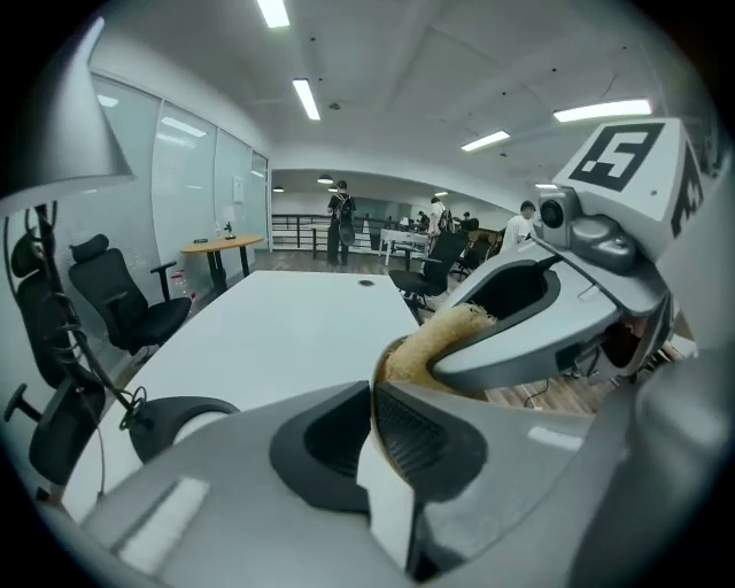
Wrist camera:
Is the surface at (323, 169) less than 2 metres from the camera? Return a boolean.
false
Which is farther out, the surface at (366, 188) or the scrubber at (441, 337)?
the surface at (366, 188)
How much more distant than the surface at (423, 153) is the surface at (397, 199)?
1.04 metres
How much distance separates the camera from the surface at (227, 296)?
0.46 metres
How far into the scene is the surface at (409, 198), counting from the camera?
4.24 metres
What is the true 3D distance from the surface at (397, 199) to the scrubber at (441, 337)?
4.96 metres
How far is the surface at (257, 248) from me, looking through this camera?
3.52 metres
